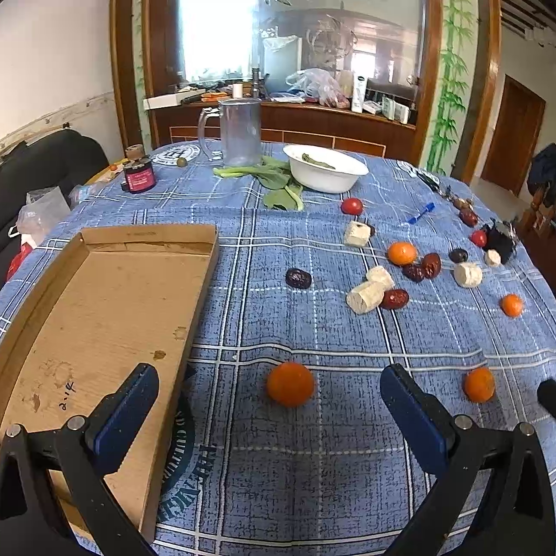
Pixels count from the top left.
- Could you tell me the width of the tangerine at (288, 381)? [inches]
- 1.3 in
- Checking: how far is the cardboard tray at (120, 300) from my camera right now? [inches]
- 9.7 in
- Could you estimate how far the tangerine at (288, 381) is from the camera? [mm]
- 174 mm
